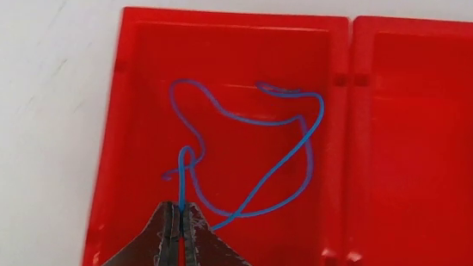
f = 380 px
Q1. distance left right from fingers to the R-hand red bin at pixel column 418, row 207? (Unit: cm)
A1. 15.2 centimeters right.

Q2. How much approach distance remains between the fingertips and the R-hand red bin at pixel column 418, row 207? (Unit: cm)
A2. About 5.2 centimeters.

